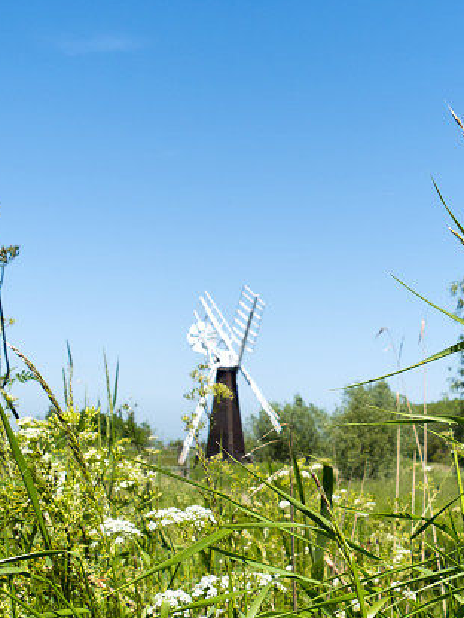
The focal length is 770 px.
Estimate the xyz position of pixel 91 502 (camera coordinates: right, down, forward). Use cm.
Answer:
(-31, 43, 171)

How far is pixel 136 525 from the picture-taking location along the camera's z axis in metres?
2.25

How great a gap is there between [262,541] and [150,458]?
29.1 inches

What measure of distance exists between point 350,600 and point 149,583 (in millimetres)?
790

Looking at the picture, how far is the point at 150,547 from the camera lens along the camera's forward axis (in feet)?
7.41

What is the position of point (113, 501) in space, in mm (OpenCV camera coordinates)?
(-388, 639, 2551)

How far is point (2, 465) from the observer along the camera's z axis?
212cm

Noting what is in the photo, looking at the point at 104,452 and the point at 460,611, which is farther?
the point at 104,452

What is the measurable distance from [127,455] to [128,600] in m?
1.14

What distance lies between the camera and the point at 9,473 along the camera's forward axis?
82.1 inches

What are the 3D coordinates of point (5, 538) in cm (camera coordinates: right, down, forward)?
(-59, 61, 206)

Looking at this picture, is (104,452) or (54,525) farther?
(104,452)

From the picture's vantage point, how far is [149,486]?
2713mm

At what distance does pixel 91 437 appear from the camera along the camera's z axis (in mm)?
2088

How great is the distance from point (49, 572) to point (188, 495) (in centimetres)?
260

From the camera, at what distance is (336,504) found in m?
1.69

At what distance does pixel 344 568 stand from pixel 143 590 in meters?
0.56

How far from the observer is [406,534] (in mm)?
2568

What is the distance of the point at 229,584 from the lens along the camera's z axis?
159 cm

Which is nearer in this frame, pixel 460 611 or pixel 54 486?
pixel 460 611

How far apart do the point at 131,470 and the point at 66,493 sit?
0.70 m
